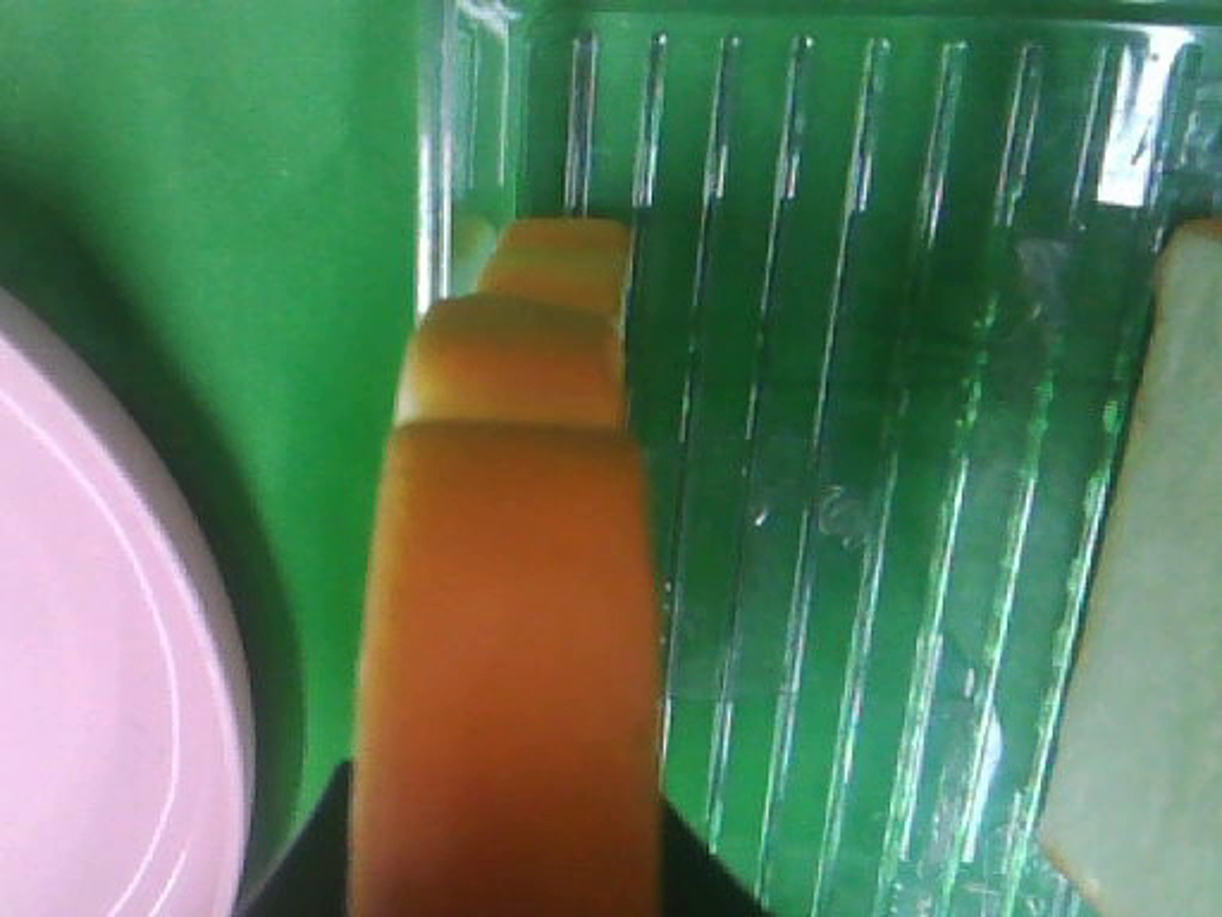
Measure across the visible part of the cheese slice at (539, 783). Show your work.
Real size ≈ 1.8 cm
Opposite edges: (353, 780), (658, 785)
Size in the image = √((658 − 353)² + (785 − 780)²) = 305 px
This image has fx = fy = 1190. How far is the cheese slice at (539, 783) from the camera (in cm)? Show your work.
Depth = focal length × real size ÷ size in the image = 1190 × 1.8 ÷ 305 = 7.0 cm
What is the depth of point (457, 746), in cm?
6.9
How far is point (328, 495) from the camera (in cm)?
23.0
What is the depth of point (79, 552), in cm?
23.5
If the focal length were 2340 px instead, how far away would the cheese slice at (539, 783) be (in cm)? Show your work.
Depth = focal length × real size ÷ size in the image = 2340 × 1.8 ÷ 305 = 13.8 cm
